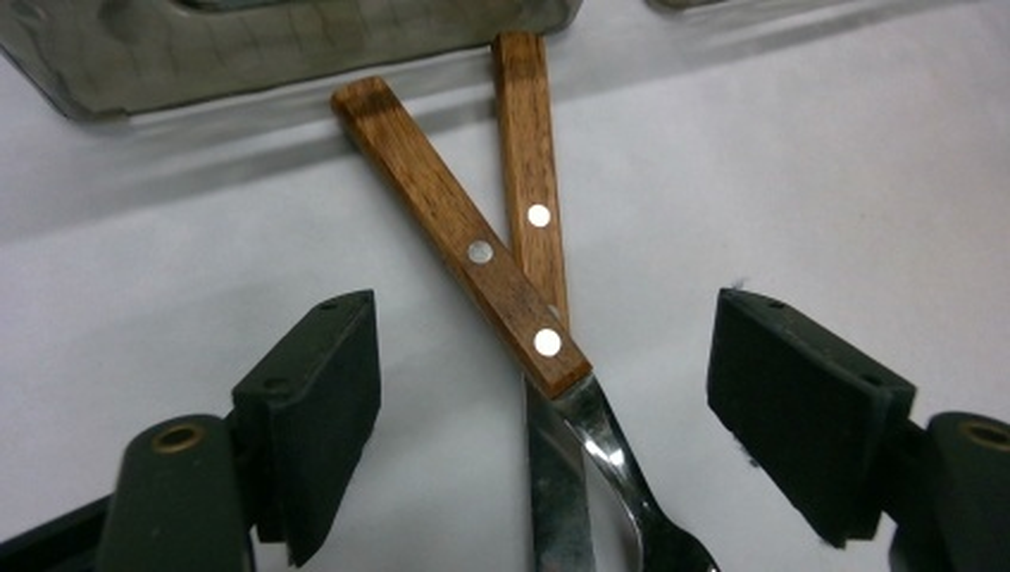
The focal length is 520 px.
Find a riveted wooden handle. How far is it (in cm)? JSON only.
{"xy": [379, 125], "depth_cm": 13.5}
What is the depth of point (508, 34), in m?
0.155
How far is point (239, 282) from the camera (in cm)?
12.5
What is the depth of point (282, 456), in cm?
6.1
